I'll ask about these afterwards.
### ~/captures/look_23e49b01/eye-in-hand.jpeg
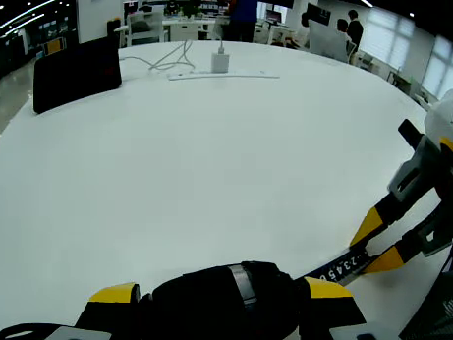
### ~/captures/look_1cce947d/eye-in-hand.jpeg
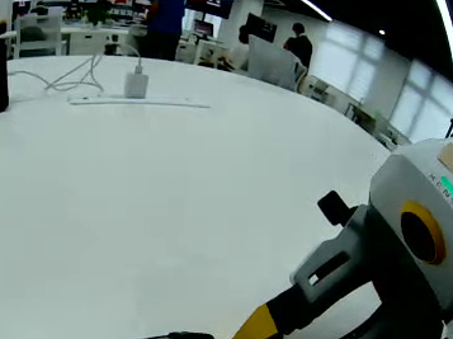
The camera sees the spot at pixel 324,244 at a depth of 162 mm.
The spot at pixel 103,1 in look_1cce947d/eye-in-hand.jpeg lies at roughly 3836 mm from the camera.
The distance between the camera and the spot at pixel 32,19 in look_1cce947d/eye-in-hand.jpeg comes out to 1907 mm.
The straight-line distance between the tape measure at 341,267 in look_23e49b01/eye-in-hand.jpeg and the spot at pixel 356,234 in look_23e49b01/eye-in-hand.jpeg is 42 mm.
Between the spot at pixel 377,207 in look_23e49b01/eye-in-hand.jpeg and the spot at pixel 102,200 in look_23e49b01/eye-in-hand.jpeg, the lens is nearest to the spot at pixel 377,207 in look_23e49b01/eye-in-hand.jpeg.
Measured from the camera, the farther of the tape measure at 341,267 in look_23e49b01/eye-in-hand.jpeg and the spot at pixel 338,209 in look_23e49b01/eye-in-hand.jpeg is the spot at pixel 338,209 in look_23e49b01/eye-in-hand.jpeg.
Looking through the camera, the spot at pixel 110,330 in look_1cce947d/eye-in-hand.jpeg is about 133 mm away.
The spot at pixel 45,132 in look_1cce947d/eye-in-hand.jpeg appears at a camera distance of 304 mm.
